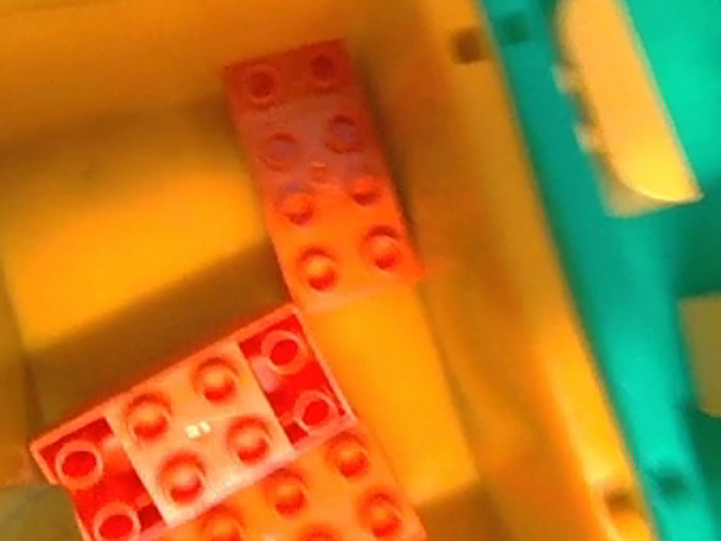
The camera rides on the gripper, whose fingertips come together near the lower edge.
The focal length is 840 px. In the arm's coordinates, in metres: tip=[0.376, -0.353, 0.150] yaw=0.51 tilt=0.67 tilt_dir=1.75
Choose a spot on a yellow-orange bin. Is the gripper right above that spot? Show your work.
Yellow-orange bin: at (16, 217)
Going straight down, the gripper lands at: (344, 438)
Gap right in the picture ≈ -0.079 m
Gap up in the picture ≈ 0.053 m
Picture right, in the arm's axes = (cos(yaw), sin(yaw)) = (cos(0.51), sin(0.51)) = (0.873, 0.488)
Picture up, in the arm's axes = (-sin(yaw), cos(yaw)) = (-0.488, 0.873)
Move = gap right · picture right + gap up · picture up = -0.079 · (0.873, 0.488) + 0.053 · (-0.488, 0.873) = (-0.095, 0.008) m
New position = tip + move = (0.376, -0.353) + (-0.095, 0.008) = (0.281, -0.345) m
Length of the move = √((-0.095)² + 0.008²) = 0.095 m
Lined up (within 0.02 m)? 0.095 ≥ 0.02, so no
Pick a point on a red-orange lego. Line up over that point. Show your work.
Red-orange lego: at (152, 456)
Going straight down, the gripper lands at: (344, 438)
Gap right in the picture ≈ -0.042 m
Gap up in the picture ≈ -0.002 m
Picture right, in the arm's axes = (cos(yaw), sin(yaw)) = (cos(0.51), sin(0.51)) = (0.873, 0.488)
Picture up, in the arm's axes = (-sin(yaw), cos(yaw)) = (-0.488, 0.873)
Move = gap right · picture right + gap up · picture up = -0.042 · (0.873, 0.488) + (-0.002) · (-0.488, 0.873) = (-0.036, -0.022) m
New position = tip + move = (0.376, -0.353) + (-0.036, -0.022) = (0.340, -0.375) m
Length of the move = √((-0.036)² + (-0.022)²) = 0.042 m
Lined up before the move (within 0.02 m)? 0.042 ≥ 0.02, so no
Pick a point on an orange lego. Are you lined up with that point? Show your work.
Orange lego: at (300, 114)
Going straight down, the gripper lands at: (344, 438)
Gap right in the picture ≈ -0.012 m
Gap up in the picture ≈ 0.077 m
Picture right, in the arm's axes = (cos(yaw), sin(yaw)) = (cos(0.51), sin(0.51)) = (0.873, 0.488)
Picture up, in the arm's axes = (-sin(yaw), cos(yaw)) = (-0.488, 0.873)
Move = gap right · picture right + gap up · picture up = -0.012 · (0.873, 0.488) + 0.077 · (-0.488, 0.873) = (-0.048, 0.061) m
New position = tip + move = (0.376, -0.353) + (-0.048, 0.061) = (0.328, -0.292) m
Length of the move = √((-0.048)² + 0.061²) = 0.078 m
Lined up (within 0.02 m)? 0.078 ≥ 0.02, so no
